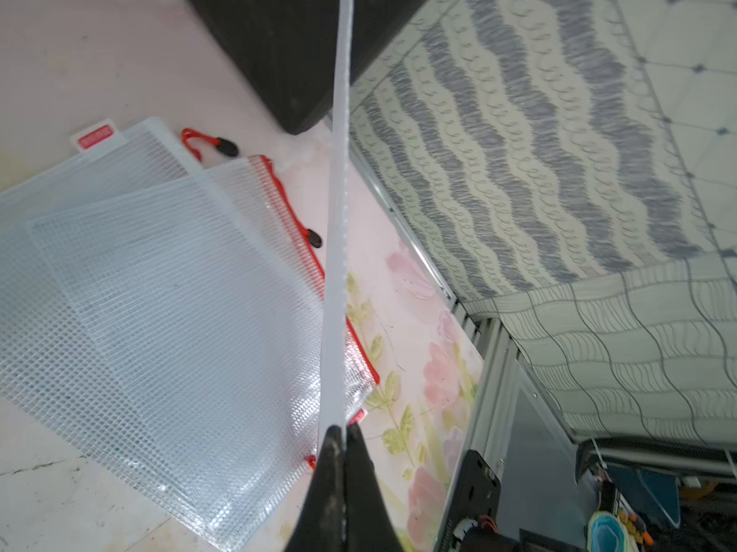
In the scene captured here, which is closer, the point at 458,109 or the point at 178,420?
the point at 178,420

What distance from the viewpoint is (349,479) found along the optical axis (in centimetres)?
7.3

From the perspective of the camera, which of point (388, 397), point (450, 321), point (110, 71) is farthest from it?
point (450, 321)

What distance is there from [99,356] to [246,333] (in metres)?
0.096

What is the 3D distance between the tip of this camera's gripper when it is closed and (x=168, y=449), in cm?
17.4

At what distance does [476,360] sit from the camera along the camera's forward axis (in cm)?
47.9

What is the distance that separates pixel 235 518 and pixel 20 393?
153 mm

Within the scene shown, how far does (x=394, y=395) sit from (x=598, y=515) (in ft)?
1.537

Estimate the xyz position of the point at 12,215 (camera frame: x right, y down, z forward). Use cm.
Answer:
(-22.2, -3.5, 17.4)

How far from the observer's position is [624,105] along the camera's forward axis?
12.31 inches

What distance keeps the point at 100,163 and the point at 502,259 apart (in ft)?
1.504

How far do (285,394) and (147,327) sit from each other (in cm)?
11.7

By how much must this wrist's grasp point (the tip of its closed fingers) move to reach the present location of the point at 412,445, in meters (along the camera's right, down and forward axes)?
(0.055, 0.126, 0.253)

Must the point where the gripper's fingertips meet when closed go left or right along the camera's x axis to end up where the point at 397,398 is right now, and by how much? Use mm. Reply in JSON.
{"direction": "right", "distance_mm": 39}

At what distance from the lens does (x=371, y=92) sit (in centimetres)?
39.9

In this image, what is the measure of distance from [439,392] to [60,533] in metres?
0.356

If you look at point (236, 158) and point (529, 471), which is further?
point (529, 471)

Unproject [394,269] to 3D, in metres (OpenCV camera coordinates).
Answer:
(0.032, -0.009, 0.409)

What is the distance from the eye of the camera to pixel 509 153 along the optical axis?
378 mm

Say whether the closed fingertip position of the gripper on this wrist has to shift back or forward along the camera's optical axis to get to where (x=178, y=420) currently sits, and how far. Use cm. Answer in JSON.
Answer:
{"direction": "forward", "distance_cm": 11.0}

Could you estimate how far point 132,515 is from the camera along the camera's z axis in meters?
0.181

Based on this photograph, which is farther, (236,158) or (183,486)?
(236,158)

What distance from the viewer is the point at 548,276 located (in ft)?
1.447

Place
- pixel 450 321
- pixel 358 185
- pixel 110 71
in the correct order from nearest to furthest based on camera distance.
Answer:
pixel 110 71 < pixel 358 185 < pixel 450 321

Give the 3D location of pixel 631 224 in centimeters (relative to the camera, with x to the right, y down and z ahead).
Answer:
(29.2, -5.4, 36.9)

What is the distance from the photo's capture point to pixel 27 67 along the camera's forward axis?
0.197 meters

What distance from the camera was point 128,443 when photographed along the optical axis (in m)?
0.186
